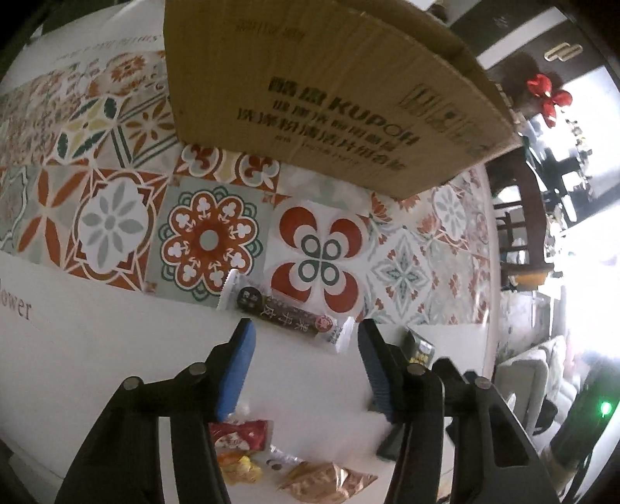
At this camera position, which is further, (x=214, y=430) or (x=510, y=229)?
(x=510, y=229)

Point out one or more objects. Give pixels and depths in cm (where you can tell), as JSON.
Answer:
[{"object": "patterned tile mat", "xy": [209, 233], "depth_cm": 16.8}, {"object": "red-and-white packet", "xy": [242, 432], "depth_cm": 13.7}, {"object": "cardboard box", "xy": [329, 97], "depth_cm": 11.1}, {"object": "brownish clear bag", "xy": [326, 485]}, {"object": "long dark snack bar", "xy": [289, 314], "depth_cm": 16.3}]

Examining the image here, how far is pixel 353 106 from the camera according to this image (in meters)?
0.115

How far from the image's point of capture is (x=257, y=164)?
0.187m

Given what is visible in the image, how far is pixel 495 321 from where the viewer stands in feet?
0.915

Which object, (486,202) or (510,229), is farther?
(510,229)

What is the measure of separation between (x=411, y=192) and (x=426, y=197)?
0.209ft

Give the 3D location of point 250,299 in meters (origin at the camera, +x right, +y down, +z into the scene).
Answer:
(-0.038, 0.024, 0.157)

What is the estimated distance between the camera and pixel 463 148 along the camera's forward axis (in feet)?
0.407

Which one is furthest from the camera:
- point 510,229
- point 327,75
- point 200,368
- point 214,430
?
point 510,229

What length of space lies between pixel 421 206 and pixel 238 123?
0.686 feet

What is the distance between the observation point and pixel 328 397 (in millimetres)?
180

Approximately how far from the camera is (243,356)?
0.093 m

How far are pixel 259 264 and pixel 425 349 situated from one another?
0.577 ft

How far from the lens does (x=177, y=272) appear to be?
0.156 metres

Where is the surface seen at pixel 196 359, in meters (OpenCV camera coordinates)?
(-0.081, 0.070, 0.151)

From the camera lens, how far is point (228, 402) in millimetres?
70

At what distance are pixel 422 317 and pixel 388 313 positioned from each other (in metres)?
0.048
